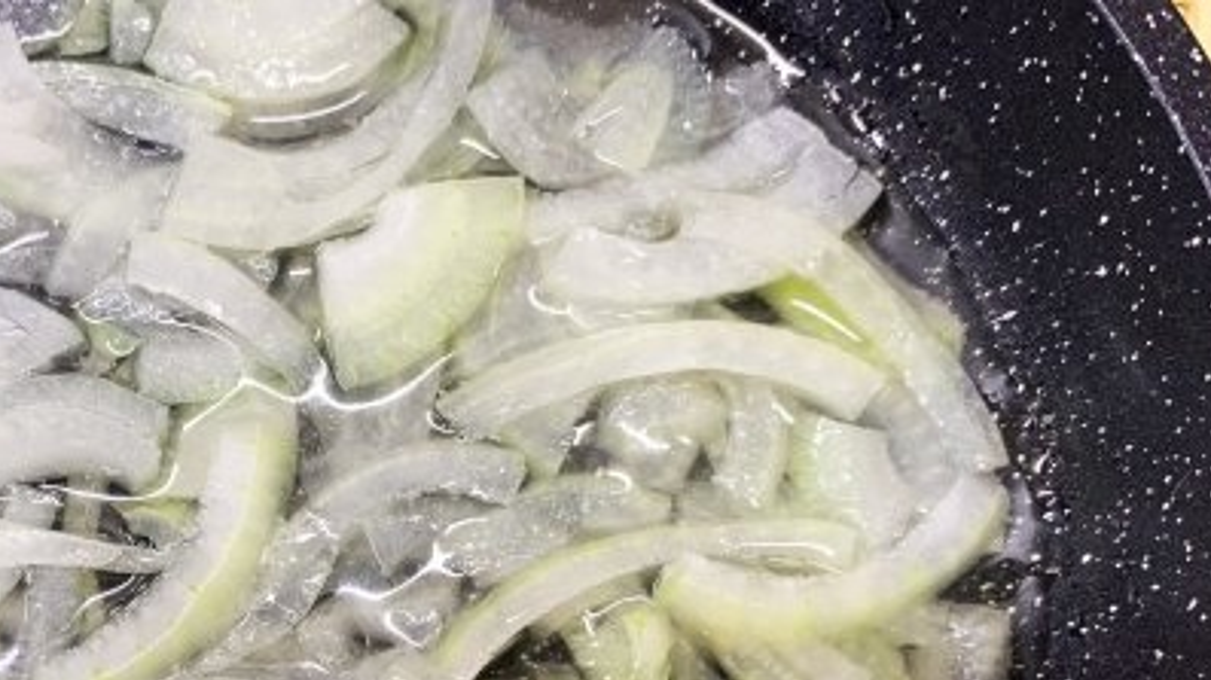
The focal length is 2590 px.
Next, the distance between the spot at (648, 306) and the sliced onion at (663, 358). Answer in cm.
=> About 0.8 cm.
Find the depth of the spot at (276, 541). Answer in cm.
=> About 35.3 cm.
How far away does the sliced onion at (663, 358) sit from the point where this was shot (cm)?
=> About 35.5 cm.
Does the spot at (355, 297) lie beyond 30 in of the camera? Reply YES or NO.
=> NO.
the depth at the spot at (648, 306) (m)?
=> About 0.359 m.
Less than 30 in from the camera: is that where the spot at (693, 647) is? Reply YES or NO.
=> YES.
